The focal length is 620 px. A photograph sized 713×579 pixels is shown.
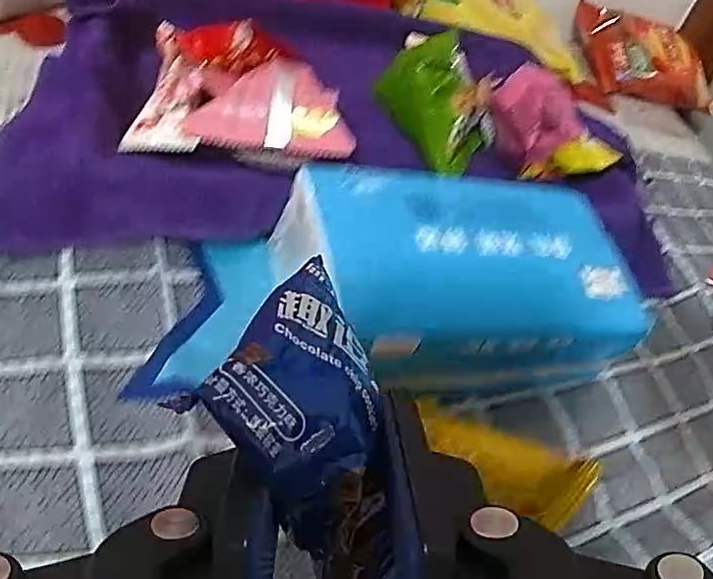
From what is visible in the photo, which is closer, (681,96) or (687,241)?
(687,241)

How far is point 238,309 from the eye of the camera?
26.2 cm

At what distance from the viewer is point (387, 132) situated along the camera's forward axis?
371 mm

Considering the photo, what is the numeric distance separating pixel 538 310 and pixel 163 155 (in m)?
0.190

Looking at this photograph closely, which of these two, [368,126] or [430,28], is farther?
[430,28]

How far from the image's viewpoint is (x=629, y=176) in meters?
0.382

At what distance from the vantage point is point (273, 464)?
89mm

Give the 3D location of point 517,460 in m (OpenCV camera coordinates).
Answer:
(0.054, 0.058, 0.199)

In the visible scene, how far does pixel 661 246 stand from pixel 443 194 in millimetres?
194

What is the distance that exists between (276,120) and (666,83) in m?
0.507

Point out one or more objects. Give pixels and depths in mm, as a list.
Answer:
- yellow packet (502, 466): 198 mm
- dark blue chocolate cookie packet (291, 406): 93 mm
- purple cloth (81, 175): 234 mm

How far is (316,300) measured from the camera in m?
0.108

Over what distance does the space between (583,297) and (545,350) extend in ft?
0.098

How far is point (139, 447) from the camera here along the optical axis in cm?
20.9

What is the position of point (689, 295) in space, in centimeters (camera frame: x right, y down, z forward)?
(22.8, 0.7, 37.9)

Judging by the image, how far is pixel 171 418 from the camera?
0.221m

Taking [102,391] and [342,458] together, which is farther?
[102,391]

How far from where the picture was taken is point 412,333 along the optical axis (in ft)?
0.704
